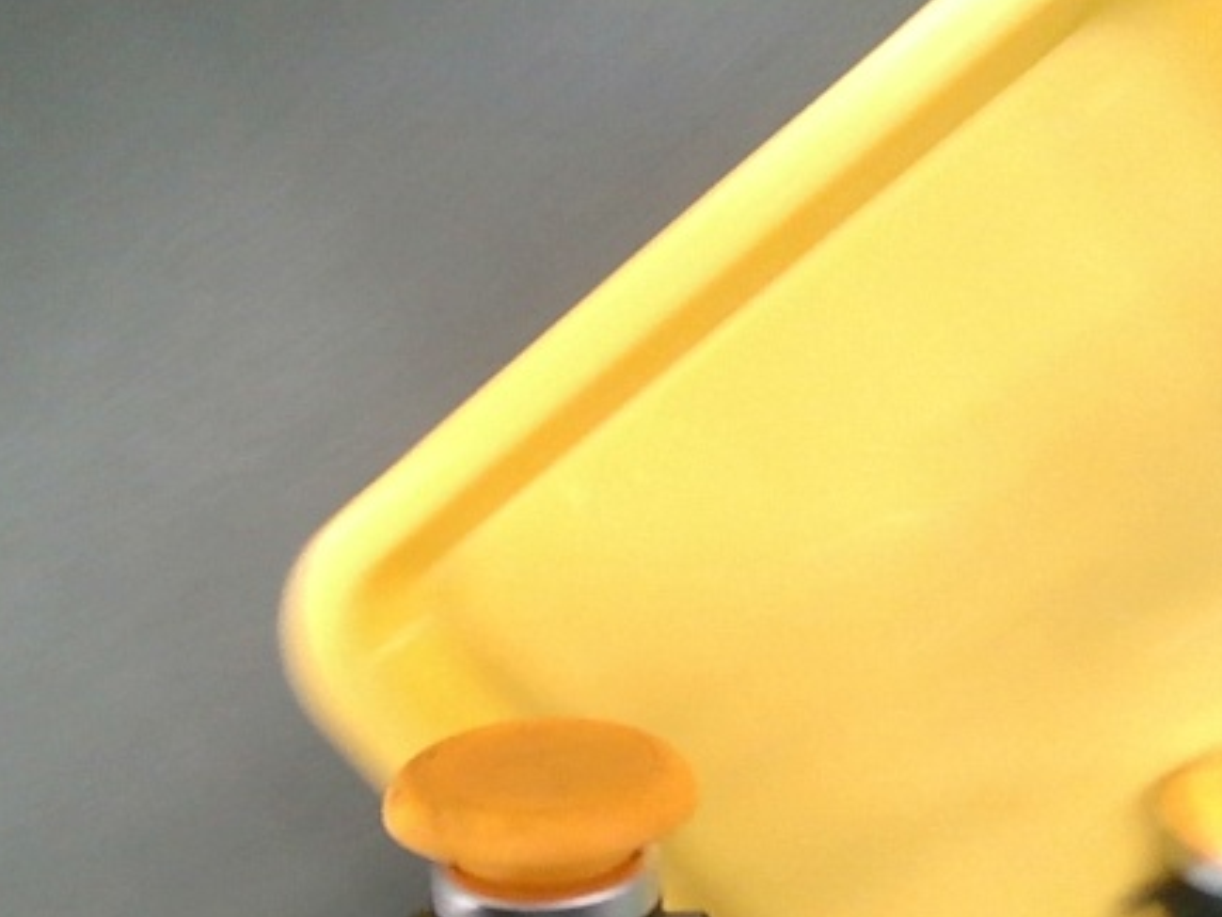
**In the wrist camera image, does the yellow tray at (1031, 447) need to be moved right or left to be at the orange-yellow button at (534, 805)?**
Left.

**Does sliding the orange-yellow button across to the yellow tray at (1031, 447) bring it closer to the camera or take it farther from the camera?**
Farther.

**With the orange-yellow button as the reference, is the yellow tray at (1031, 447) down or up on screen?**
Up.

